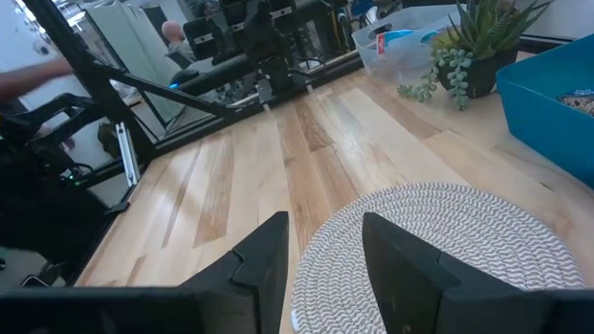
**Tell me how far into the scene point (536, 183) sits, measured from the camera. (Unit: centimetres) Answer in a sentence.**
The estimated depth of point (536, 183) from the camera is 26.0 centimetres.

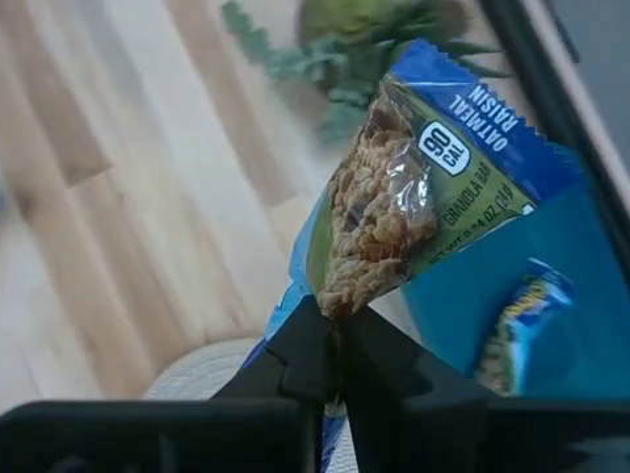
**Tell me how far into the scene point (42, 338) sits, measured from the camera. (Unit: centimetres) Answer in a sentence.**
The estimated depth of point (42, 338) from the camera is 31.6 centimetres.

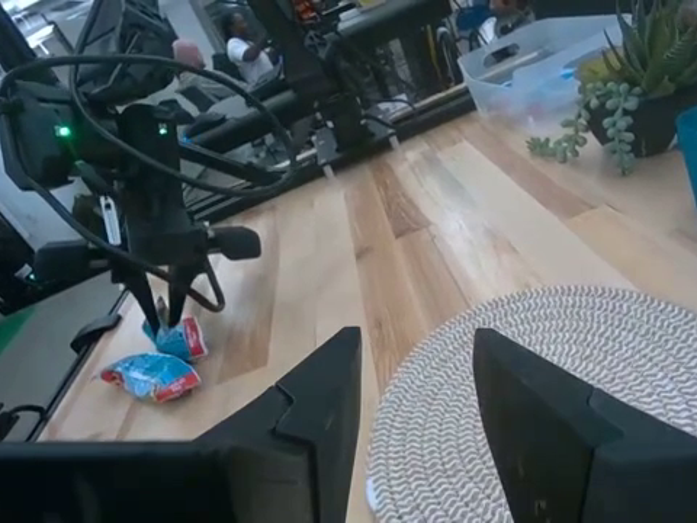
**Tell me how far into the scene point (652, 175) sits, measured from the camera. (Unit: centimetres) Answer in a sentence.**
The estimated depth of point (652, 175) from the camera is 37.2 centimetres.

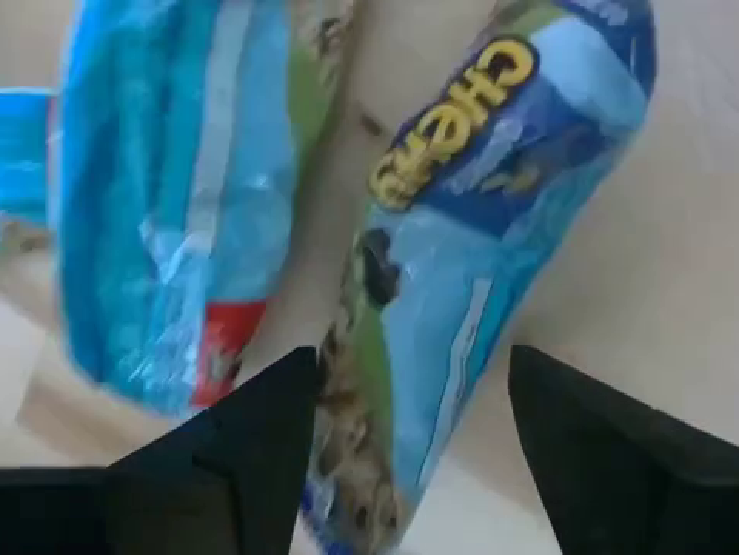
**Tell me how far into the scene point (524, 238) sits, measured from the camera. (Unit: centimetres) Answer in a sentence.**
The estimated depth of point (524, 238) from the camera is 7.9 centimetres.

